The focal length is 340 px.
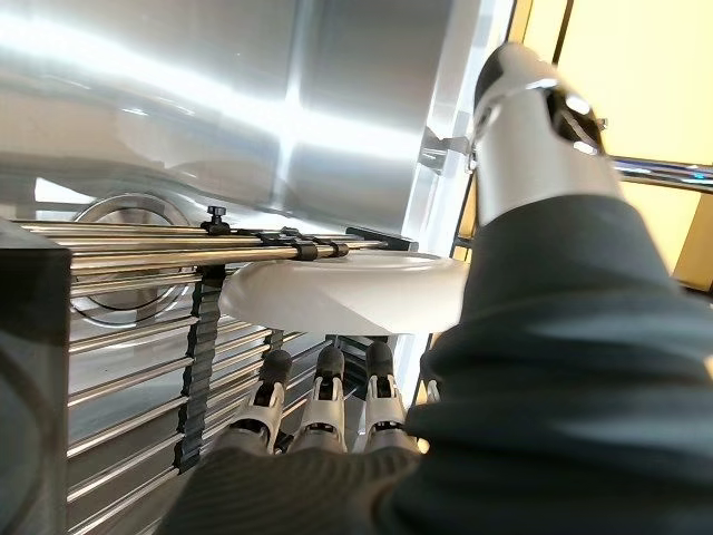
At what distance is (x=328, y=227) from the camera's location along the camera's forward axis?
1.372ft

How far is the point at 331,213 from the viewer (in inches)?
16.34

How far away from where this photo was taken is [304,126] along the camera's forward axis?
1.378ft

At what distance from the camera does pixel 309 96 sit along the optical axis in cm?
41.3

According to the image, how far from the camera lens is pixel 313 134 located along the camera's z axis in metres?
0.415

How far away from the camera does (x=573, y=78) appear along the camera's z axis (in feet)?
1.430

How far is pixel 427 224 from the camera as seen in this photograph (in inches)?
16.49

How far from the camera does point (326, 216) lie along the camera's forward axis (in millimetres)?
418

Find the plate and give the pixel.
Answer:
[345,292]
